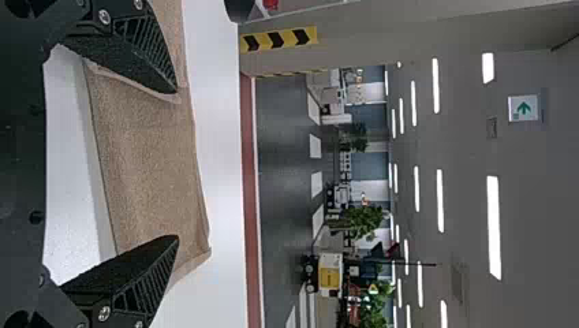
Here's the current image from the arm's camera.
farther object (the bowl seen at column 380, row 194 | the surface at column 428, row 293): not in this picture
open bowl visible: no
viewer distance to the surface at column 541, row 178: 2.68 m
